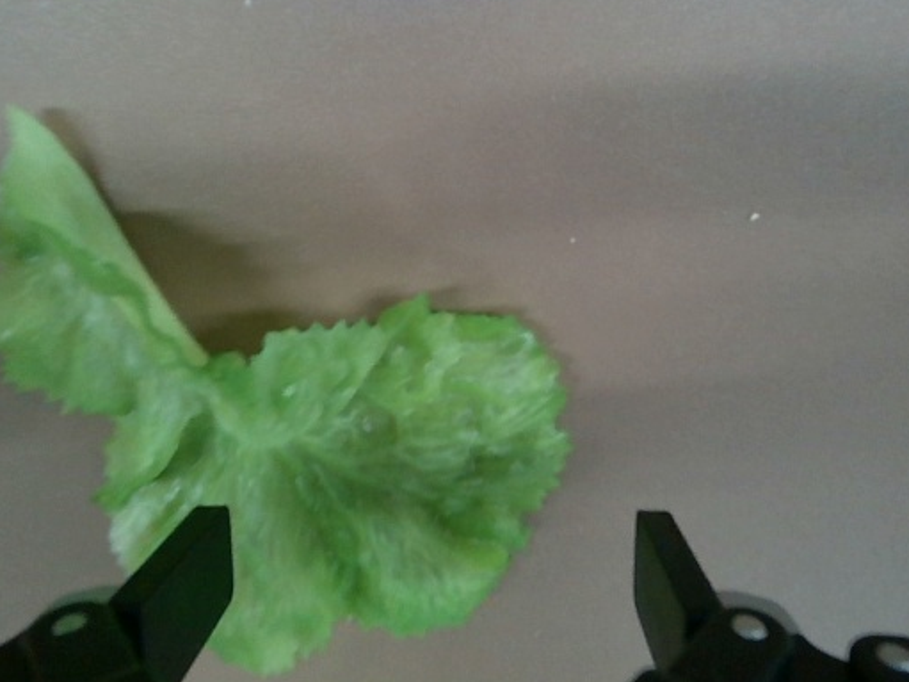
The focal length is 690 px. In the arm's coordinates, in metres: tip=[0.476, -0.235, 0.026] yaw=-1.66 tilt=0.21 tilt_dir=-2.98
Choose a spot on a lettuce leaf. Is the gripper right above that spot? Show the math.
Lettuce leaf: pixel (379, 454)
Going straight down, the gripper lands at: (439, 474)
Gap right in the image: about -0.016 m
Gap up in the image: about 0.007 m
Image right, in the arm's axes = (cos(yaw), sin(yaw)) = (cos(-1.66), sin(-1.66)) = (-0.089, -0.996)
Image up, in the arm's axes = (-sin(yaw), cos(yaw)) = (0.996, -0.089)
Move = gap right * image right + gap up * image up = -0.016 * (-0.089, -0.996) + 0.007 * (0.996, -0.089) = (0.008, 0.015) m
Target = tip + move = (0.476, -0.235) + (0.008, 0.015) = (0.484, -0.220) m
Length of the move = sqrt(0.008^2 + 0.015^2) = 0.017 m
Lined up (within 0.02 m)? 0.017 < 0.02, so yes
